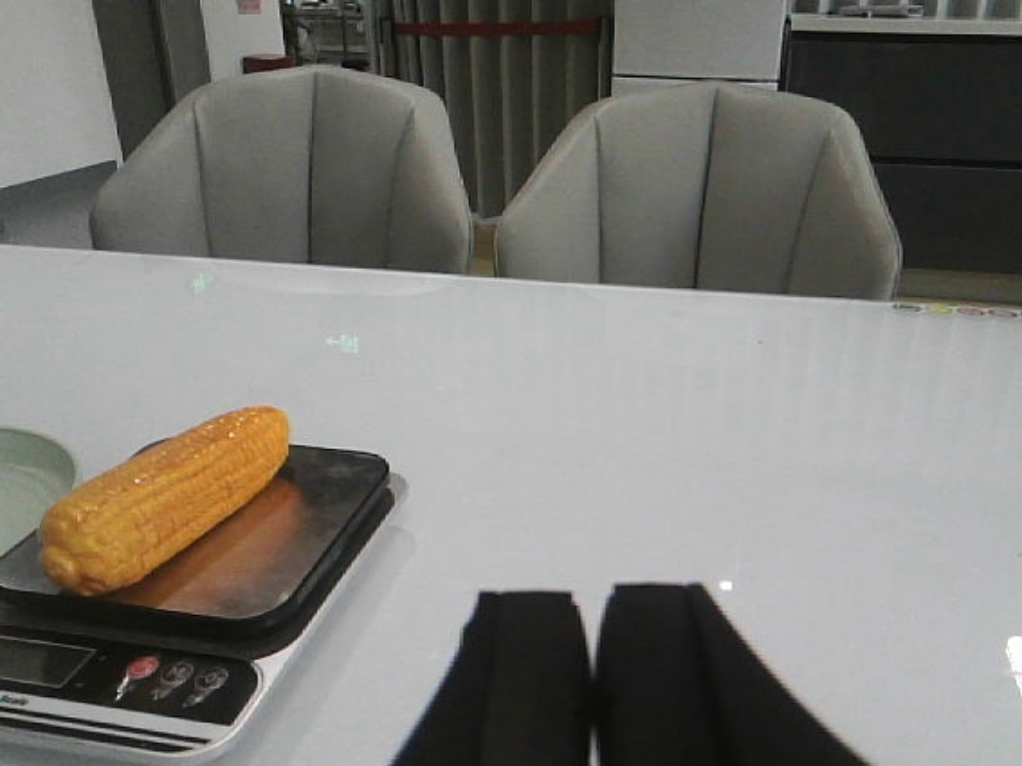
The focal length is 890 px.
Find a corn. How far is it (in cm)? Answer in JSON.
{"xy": [127, 521], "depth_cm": 35.3}
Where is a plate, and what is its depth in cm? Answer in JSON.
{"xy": [38, 469], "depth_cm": 50.6}
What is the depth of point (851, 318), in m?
0.80
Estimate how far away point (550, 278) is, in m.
1.12
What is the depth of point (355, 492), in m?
0.44
